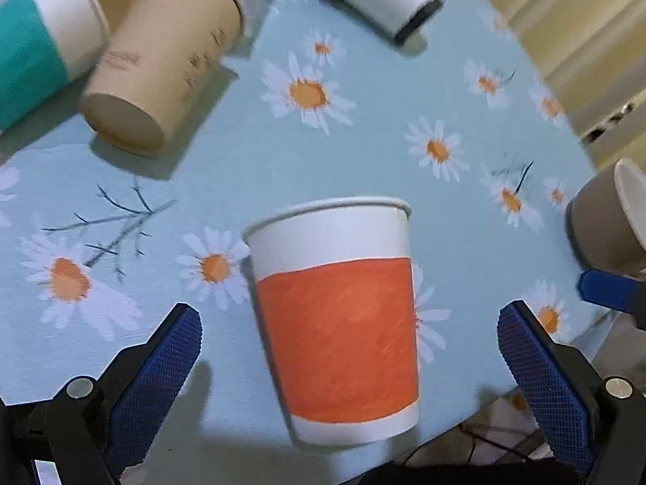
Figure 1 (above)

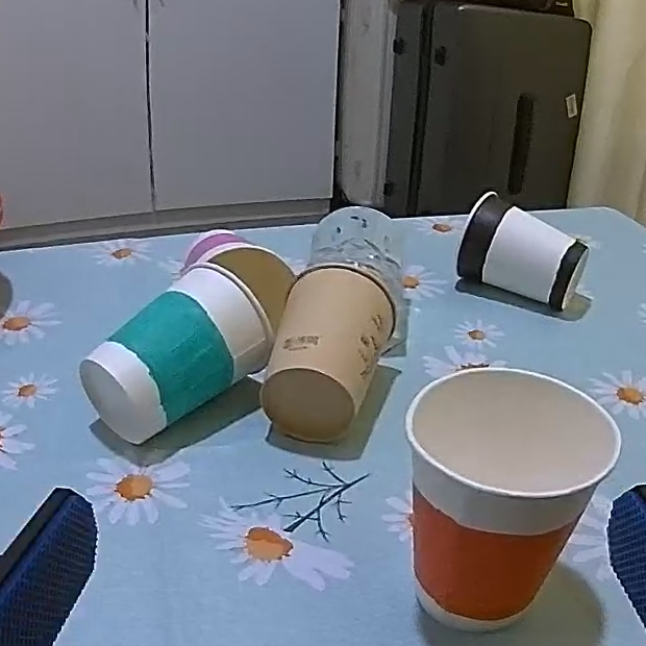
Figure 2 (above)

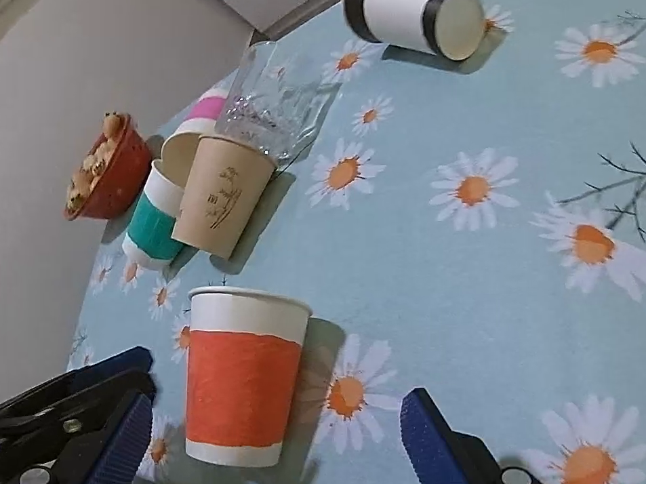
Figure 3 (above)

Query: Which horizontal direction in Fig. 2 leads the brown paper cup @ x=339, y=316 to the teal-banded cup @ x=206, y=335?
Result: left
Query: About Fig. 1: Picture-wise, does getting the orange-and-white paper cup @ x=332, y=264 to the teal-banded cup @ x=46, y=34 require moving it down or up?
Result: up
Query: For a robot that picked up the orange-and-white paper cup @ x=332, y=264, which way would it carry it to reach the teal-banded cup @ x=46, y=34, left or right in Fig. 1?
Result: left
